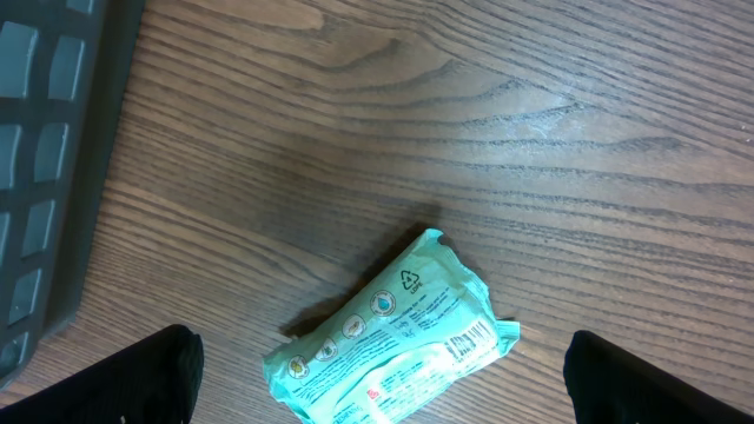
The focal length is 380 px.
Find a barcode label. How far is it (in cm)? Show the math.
Position in the image: (473, 343)
Endpoints: (452, 354), (490, 331)
Size in the image = sqrt((490 - 452)^2 + (354 - 331)^2) = 44 px
Actual size: about 2.3 cm
Distance from the camera = focal length * actual size / size in the image = 380 * 2.3 / 44 = 19.9 cm
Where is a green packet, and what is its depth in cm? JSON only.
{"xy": [415, 333], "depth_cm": 19.3}
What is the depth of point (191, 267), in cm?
22.7
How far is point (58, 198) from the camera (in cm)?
17.7
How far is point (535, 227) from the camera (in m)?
0.202
